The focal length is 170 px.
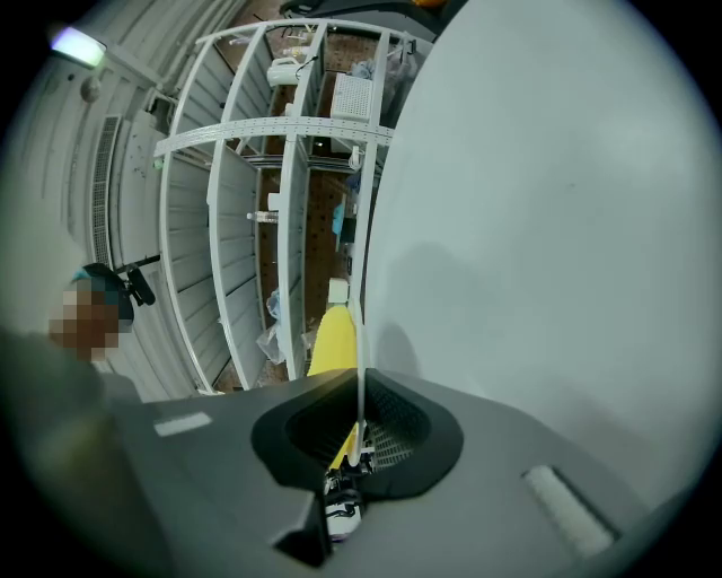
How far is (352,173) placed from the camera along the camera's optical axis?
1.238 metres

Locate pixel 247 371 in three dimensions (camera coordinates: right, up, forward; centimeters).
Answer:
(-92.6, -68.7, 113.8)

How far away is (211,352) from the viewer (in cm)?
121.1

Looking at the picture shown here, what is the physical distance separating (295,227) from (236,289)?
621mm

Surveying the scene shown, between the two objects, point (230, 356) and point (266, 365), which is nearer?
point (230, 356)

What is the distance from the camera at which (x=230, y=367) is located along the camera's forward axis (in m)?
1.785

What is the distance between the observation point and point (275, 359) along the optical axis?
3.612ft

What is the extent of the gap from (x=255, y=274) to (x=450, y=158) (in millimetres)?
1639

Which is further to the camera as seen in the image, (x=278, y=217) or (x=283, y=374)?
(x=283, y=374)

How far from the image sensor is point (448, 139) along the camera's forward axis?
9.7cm

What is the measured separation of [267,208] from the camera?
1287 mm

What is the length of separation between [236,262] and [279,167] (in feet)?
2.712

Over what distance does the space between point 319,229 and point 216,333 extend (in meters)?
1.402

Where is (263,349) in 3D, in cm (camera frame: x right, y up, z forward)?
(-72.6, -46.0, 110.6)

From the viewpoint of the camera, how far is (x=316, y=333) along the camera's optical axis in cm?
106.6

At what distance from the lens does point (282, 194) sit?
74.6cm

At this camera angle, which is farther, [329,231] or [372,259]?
[329,231]

